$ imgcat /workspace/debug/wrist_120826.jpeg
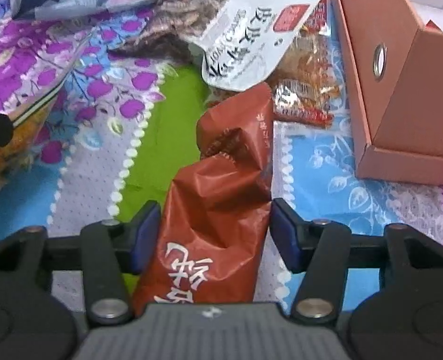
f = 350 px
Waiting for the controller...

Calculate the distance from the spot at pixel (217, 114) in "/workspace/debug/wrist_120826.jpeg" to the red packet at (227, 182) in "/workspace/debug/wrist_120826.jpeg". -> 0.032 m or so.
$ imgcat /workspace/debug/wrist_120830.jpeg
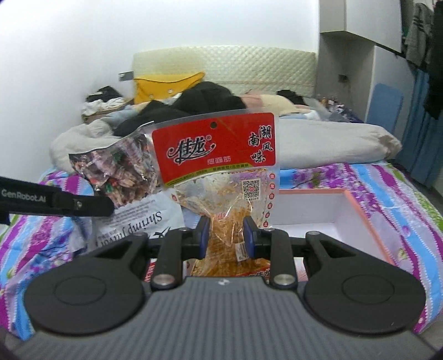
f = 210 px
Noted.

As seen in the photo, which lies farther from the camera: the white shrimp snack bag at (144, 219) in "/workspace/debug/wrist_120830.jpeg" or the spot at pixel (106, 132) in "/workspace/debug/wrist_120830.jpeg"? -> Farther: the spot at pixel (106, 132) in "/workspace/debug/wrist_120830.jpeg"
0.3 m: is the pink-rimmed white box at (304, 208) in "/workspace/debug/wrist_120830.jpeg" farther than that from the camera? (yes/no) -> yes
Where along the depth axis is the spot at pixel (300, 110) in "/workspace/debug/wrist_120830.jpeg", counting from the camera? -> 1.218 m.
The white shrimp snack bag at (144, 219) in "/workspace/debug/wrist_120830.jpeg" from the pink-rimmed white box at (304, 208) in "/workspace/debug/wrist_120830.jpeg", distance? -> It comes to 0.434 m.
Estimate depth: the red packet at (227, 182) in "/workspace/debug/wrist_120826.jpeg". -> I'd say 0.140 m.
